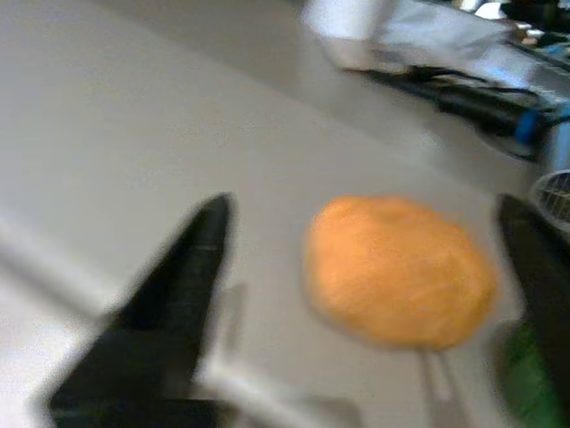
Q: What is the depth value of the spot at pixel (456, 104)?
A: approximately 40 cm
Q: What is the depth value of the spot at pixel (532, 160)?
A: approximately 35 cm
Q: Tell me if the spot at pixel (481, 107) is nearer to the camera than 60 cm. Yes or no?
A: yes
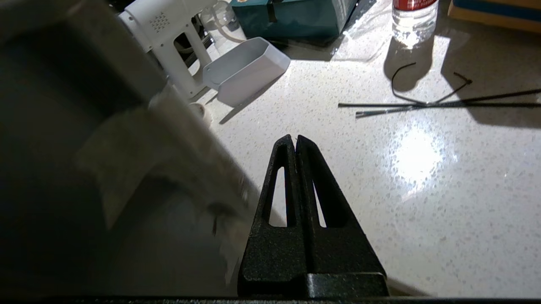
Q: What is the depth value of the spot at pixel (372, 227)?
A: approximately 31 cm
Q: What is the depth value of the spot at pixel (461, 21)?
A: approximately 42 cm
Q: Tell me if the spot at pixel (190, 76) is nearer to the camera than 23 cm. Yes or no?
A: no
